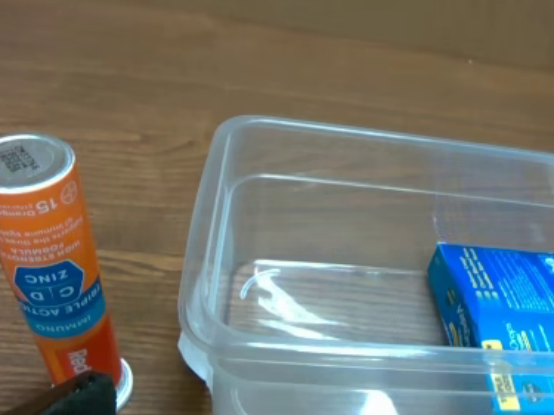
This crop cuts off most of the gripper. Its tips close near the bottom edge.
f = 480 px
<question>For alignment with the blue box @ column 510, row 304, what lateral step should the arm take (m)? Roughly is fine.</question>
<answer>right 0.09 metres</answer>
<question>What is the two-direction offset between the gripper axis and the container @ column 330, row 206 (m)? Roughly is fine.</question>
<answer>left 0.01 metres, then down 0.04 metres</answer>
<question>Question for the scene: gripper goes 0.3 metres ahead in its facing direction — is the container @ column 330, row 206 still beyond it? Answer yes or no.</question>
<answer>no</answer>
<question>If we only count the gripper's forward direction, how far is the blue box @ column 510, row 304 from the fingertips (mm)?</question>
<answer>about 147 millimetres</answer>
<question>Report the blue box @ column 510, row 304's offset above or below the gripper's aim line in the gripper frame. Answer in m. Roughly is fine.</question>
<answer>down 0.08 metres</answer>
